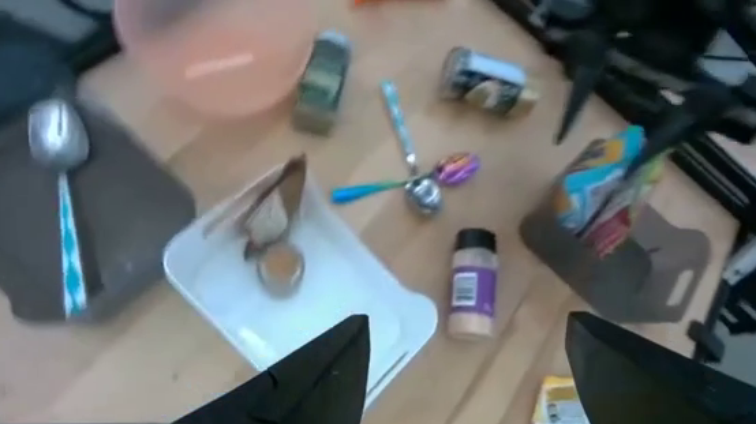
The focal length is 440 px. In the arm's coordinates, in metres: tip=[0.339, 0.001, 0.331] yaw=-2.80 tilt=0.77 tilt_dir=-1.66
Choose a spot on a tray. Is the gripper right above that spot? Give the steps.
Tray: pixel (266, 325)
Going straight down, the gripper lands at: (299, 384)
Error right in the picture ~ -0.035 m
Error up in the picture ~ 0.053 m
Picture right, in the arm's axes = (cos(yaw), sin(yaw)) = (cos(-2.80), sin(-2.80)) = (-0.942, -0.335)
Picture up, in the arm's axes = (-sin(yaw), cos(yaw)) = (0.335, -0.942)
Move = error right * picture right + error up * picture up = -0.035 * (-0.942, -0.335) + 0.053 * (0.335, -0.942) = (0.051, -0.038) m
New position = tip + move = (0.339, 0.001) + (0.051, -0.038) = (0.390, -0.037) m
Distance to move = sqrt(0.051**2 + (-0.038)**2) = 0.064 m
Lined up (within 0.02 m)? 0.064 >= 0.02, so no
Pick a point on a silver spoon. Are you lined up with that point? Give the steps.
Silver spoon: pixel (57, 131)
Going straight down, the gripper lands at: (299, 384)
Error right in the picture ~ -0.226 m
Error up in the picture ~ 0.206 m
Picture right, in the arm's axes = (cos(yaw), sin(yaw)) = (cos(-2.80), sin(-2.80)) = (-0.942, -0.335)
Picture up, in the arm's axes = (-sin(yaw), cos(yaw)) = (0.335, -0.942)
Move = error right * picture right + error up * picture up = -0.226 * (-0.942, -0.335) + 0.206 * (0.335, -0.942) = (0.282, -0.118) m
New position = tip + move = (0.339, 0.001) + (0.282, -0.118) = (0.621, -0.117) m
Distance to move = sqrt(0.282**2 + (-0.118)**2) = 0.306 m
Lined up (within 0.02 m)? 0.306 >= 0.02, so no
